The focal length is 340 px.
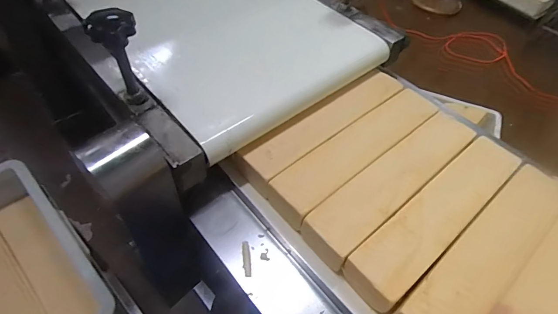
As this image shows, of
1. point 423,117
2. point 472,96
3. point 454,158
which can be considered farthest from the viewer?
point 472,96

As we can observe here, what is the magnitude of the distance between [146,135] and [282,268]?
0.831 feet

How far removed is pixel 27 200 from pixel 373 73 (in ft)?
2.601

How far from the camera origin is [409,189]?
1.693 feet

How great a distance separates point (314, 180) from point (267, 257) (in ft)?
0.431

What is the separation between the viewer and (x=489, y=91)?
7.574 ft

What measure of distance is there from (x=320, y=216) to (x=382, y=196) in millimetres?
102

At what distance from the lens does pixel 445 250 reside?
0.459m

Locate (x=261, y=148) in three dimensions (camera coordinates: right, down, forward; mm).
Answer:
(-27, -13, 540)

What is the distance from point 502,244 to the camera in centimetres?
47.2

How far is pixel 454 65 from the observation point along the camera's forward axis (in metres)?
2.437

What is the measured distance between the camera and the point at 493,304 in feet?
1.378

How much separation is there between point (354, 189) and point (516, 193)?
25.3cm

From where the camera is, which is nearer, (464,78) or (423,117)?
(423,117)

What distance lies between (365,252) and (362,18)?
0.502 m

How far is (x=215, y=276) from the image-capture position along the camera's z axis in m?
0.734

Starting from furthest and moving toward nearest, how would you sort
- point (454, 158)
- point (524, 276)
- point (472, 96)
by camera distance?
point (472, 96) > point (454, 158) > point (524, 276)

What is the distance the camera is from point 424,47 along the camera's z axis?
254.4cm

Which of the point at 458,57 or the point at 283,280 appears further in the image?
the point at 458,57

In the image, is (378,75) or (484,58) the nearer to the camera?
(378,75)

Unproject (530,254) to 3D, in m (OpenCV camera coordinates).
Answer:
(0.339, 0.132, 0.464)

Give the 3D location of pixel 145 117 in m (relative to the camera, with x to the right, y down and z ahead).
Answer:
(-0.194, -0.058, 0.498)

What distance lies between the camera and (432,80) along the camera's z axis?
2.553 m
